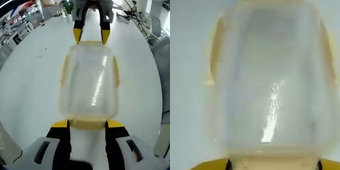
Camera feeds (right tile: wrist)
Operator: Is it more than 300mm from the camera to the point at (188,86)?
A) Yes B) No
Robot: B
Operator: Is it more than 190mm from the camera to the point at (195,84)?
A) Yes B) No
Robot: A
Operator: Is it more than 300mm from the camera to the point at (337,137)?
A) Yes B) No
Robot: B
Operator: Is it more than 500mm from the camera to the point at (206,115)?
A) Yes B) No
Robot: B
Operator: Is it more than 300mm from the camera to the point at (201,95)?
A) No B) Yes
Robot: A
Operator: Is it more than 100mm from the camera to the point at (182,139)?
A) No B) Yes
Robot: B
